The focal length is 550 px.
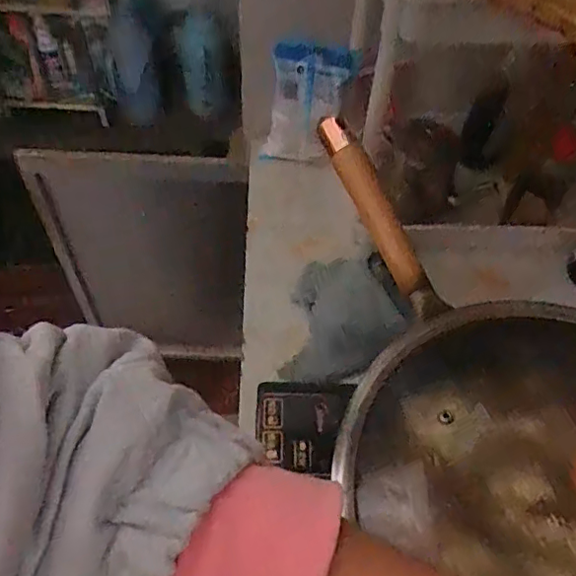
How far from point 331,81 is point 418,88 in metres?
0.132

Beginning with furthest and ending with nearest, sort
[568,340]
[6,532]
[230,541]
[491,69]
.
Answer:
1. [491,69]
2. [568,340]
3. [230,541]
4. [6,532]

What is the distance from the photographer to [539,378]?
1.581ft

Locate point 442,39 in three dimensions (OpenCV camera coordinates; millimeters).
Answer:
(164, -264, 589)

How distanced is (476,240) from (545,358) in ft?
0.785

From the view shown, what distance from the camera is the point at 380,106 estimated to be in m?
0.550

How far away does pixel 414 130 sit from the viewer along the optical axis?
619mm

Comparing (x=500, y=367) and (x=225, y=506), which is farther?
(x=500, y=367)

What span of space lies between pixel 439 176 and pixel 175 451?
21.10 inches

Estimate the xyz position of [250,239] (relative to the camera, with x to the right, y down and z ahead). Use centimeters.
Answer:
(-4.6, -6.0, 67.5)

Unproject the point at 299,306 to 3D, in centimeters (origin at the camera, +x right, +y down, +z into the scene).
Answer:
(1.3, 2.1, 62.6)

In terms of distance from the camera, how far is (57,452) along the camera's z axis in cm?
18.4

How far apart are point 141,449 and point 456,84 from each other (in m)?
0.596

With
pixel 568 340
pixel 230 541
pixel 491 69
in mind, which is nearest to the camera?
pixel 230 541

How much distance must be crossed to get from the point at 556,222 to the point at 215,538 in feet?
2.103

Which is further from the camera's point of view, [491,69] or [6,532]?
[491,69]

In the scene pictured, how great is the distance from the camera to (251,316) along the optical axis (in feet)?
2.035

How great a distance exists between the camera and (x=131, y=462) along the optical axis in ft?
0.628

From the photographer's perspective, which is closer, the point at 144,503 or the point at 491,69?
the point at 144,503

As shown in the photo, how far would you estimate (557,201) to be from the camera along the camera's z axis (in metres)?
0.677

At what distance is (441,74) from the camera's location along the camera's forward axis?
0.626m

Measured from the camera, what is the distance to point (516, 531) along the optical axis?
402 millimetres
